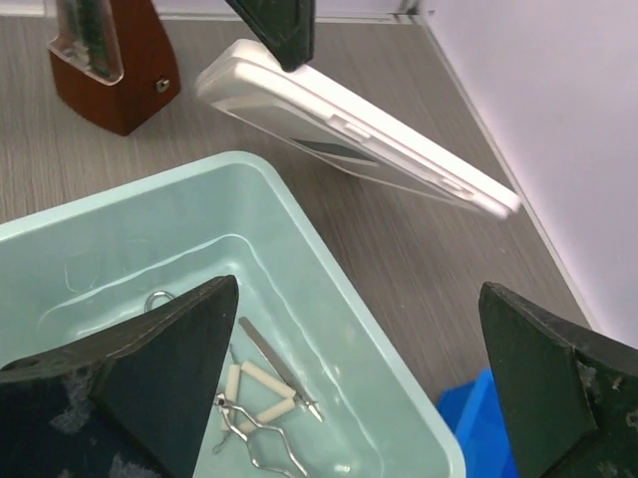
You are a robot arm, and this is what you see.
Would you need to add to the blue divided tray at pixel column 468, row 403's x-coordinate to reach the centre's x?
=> no
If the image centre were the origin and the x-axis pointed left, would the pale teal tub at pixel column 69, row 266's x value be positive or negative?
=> positive
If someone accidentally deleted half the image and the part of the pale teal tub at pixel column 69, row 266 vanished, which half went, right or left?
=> left
